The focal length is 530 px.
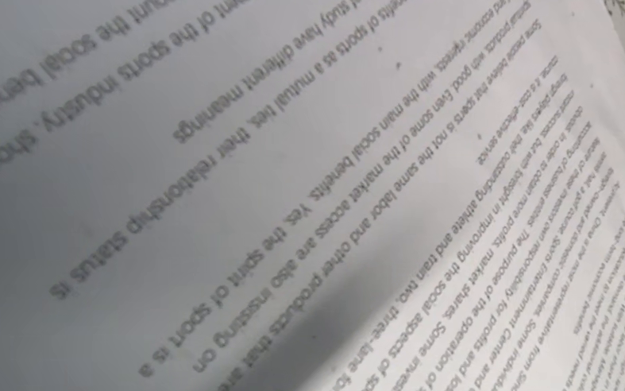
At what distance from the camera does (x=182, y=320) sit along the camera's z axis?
0.110 metres

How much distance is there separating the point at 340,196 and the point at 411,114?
30mm

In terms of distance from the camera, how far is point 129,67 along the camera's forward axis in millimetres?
111

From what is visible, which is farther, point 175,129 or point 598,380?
point 598,380

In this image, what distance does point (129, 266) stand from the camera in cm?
10.7

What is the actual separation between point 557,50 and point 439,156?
68 mm

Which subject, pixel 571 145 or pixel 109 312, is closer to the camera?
pixel 109 312

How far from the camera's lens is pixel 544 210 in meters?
0.159

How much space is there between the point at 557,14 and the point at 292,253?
0.405 ft

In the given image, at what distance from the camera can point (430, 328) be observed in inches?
5.28

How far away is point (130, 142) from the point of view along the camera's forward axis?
0.110 m

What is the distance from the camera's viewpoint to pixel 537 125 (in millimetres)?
161

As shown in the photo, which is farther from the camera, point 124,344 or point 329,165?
point 329,165

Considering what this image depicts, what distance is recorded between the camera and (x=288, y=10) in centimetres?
12.7

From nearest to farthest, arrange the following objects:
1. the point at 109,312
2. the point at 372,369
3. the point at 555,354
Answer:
1. the point at 109,312
2. the point at 372,369
3. the point at 555,354

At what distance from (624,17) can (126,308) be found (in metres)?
0.197

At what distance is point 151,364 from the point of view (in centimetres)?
10.7

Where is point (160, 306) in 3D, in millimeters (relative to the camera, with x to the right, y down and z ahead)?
(-25, 19, 108)

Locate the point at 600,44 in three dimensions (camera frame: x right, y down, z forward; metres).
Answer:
(0.107, -0.054, 0.183)

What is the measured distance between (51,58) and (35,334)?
4.2 cm

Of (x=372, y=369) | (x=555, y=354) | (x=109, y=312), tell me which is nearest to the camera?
(x=109, y=312)

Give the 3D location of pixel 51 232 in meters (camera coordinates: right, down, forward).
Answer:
(-0.040, 0.006, 0.103)

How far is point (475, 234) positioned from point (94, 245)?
3.51 inches
